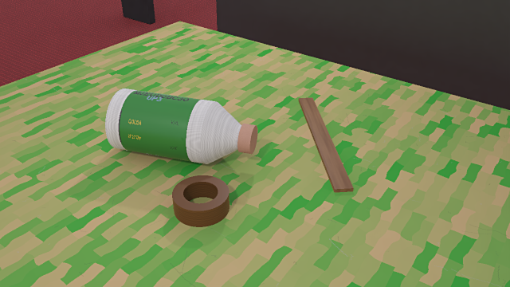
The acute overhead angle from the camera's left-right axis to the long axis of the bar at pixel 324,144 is 84°.
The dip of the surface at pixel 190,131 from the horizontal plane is 59°.
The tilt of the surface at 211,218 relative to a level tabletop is 90°.
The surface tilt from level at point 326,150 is 0°.
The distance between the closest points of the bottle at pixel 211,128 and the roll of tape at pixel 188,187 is 0.025 meters.
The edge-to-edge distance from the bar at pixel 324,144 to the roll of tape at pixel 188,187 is 0.105 meters.
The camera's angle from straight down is 57°.
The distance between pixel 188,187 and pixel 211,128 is 0.063 meters.
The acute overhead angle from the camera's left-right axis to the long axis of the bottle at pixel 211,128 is 16°.
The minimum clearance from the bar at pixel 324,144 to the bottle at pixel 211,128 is 0.073 meters.
